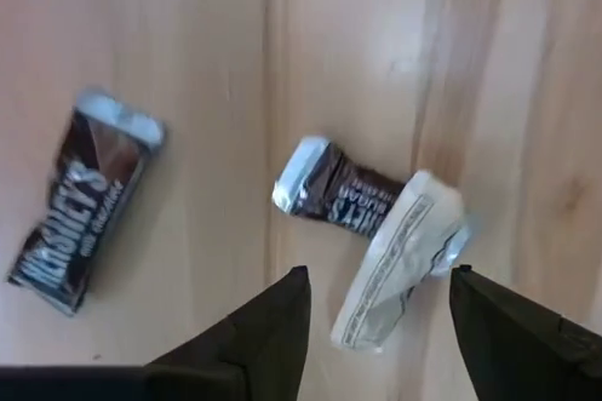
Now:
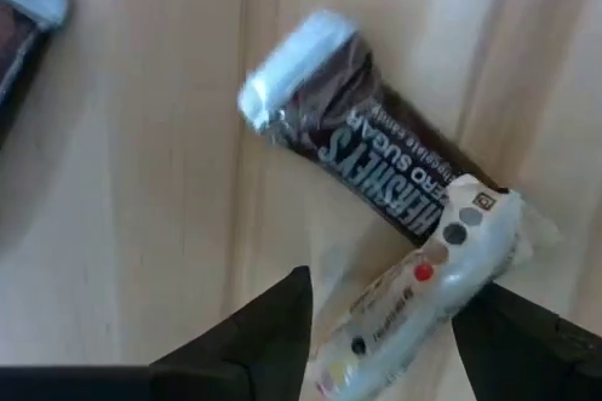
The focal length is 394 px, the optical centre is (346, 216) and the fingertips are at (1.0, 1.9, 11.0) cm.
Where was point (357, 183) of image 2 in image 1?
[353, 226]
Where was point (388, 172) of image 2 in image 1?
[373, 217]
